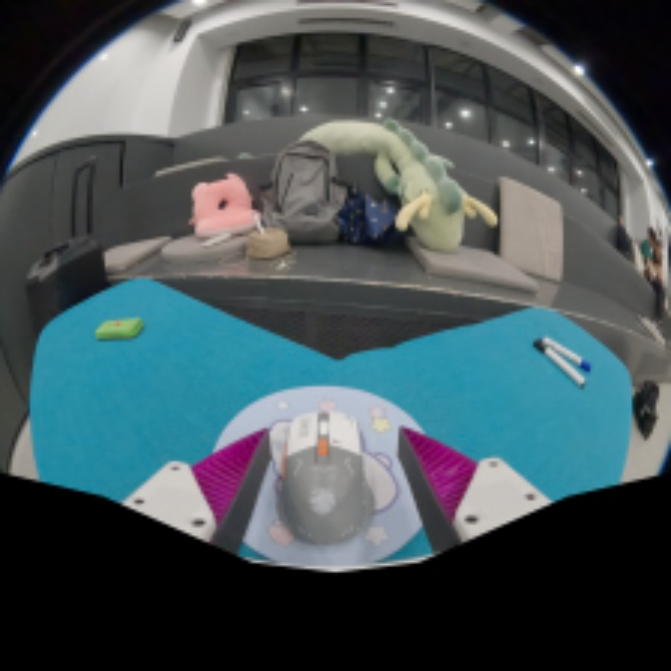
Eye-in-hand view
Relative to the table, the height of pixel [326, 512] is 0.037 m.
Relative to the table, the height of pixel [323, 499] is 0.040 m.
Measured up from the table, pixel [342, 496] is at 0.041 m.
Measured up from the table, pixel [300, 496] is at 0.038 m.
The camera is 0.207 m above the table.
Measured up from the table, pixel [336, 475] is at 0.044 m.
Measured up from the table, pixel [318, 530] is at 0.030 m.
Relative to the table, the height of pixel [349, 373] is 0.000 m.
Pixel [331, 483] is 0.044 m above the table.
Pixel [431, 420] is 0.000 m above the table.
